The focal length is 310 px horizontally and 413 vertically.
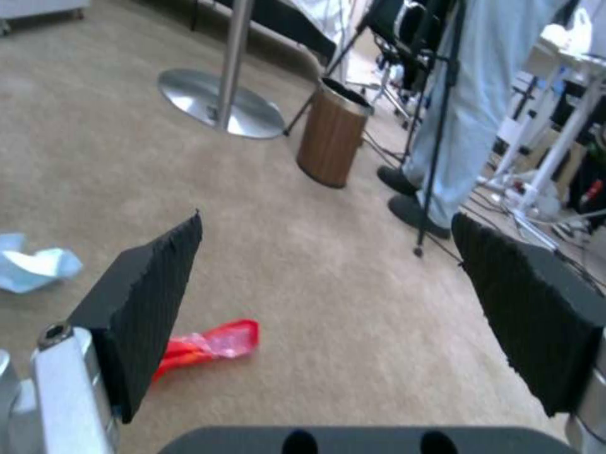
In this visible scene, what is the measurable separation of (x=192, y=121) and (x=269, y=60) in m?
1.29

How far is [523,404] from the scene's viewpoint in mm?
703

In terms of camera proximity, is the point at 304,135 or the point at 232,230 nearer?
the point at 232,230

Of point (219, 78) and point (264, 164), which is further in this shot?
point (219, 78)

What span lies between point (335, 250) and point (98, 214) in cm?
55.0

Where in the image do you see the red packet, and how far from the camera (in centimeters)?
[209,346], 46.6 centimeters

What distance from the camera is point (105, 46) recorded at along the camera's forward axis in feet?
4.06

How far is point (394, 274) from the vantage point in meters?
0.87

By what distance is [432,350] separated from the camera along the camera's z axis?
70.8 centimetres

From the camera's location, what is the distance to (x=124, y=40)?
4.479 ft

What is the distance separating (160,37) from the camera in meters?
1.58

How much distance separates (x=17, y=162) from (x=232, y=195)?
0.45m

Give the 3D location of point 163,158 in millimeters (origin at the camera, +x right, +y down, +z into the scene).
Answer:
(-381, -135, 829)

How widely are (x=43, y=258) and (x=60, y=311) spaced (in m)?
0.06

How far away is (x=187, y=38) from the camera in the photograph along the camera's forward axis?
1.79m

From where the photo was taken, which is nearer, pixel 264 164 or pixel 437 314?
pixel 437 314

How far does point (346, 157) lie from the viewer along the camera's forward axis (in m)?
1.07

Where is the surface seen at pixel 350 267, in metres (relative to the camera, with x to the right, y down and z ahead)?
(0.123, 0.083, 0.813)
